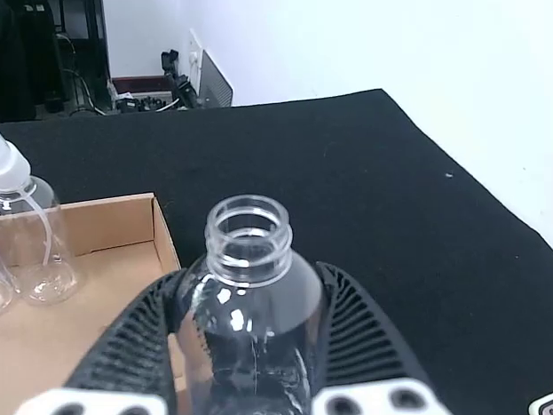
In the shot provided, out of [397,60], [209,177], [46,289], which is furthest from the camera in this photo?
[397,60]

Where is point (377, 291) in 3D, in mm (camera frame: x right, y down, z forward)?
(84, 70, 338)

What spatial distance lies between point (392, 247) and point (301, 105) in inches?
8.80

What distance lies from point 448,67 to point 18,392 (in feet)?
1.797

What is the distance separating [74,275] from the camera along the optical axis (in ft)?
0.958

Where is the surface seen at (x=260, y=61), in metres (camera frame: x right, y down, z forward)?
(-0.038, -0.349, 0.964)

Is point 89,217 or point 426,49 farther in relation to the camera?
point 426,49

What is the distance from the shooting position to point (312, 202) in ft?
1.297

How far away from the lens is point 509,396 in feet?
0.952

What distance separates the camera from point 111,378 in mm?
84

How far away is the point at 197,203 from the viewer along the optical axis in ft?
1.210

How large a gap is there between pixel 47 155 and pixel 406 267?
1.143 feet

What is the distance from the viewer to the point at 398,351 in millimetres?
90

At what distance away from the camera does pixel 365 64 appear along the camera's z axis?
645mm

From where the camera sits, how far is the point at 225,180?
15.52 inches

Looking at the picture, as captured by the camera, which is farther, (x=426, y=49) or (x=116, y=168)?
(x=426, y=49)

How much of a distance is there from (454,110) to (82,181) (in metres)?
0.447

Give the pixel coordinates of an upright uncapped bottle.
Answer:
(248, 264)
